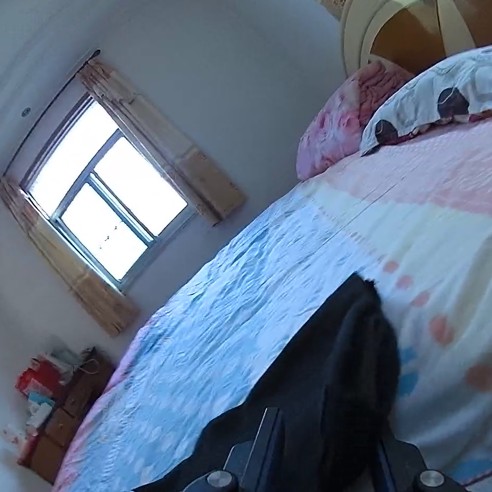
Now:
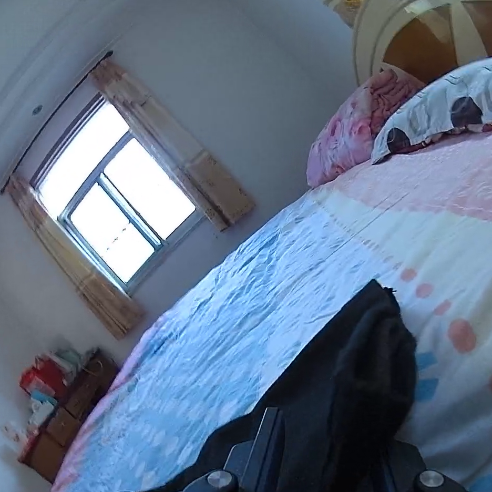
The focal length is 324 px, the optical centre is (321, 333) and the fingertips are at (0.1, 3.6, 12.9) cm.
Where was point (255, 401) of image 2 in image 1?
[246, 393]
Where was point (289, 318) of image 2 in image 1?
[279, 312]
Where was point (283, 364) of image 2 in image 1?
[272, 356]
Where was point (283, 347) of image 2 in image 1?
[273, 340]
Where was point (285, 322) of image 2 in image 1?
[275, 316]
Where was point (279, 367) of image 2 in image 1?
[269, 359]
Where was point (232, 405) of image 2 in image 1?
[224, 398]
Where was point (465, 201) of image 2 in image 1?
[448, 193]
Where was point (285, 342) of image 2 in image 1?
[275, 336]
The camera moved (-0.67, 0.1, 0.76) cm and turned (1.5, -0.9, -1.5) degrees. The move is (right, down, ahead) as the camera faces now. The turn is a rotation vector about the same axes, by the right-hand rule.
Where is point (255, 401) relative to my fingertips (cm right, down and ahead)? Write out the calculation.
Same point in image 1: (246, 393)
Lens distortion: small
Corrected for the turn = (246, 393) rotated by (-1.5, 0.9, 1.5) degrees = (249, 400)
Parallax in x = 249 - 255 = -6 px, too small to triangulate
Estimated depth: about 27.8 cm
Right of the camera: about -5.8 cm
Down from the camera: about 6.0 cm
Offset = (right, down, depth) - fingertips = (-5.8, 6.0, 27.8) - (0.1, 3.6, 12.9) = (-5.9, 2.4, 14.9) cm
Between the fingers? no
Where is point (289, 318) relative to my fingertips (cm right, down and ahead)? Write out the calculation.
Same point in image 1: (279, 312)
Lens distortion: small
Corrected for the turn = (279, 312) rotated by (-1.5, 0.9, 1.5) degrees = (285, 320)
Parallax in x = 285 - 289 = -4 px, too small to triangulate
Estimated depth: about 37.6 cm
Right of the camera = (x - centre x) * depth / focal length = (289 - 321) * 37.6 / 324 = -3.7 cm
Down from the camera = (y - centre y) * depth / focal length = (318 - 333) * 37.6 / 324 = -1.7 cm
Offset = (right, down, depth) - fingertips = (-3.7, -1.7, 37.6) - (0.1, 3.6, 12.9) = (-3.8, -5.3, 24.7) cm
Between the fingers? no
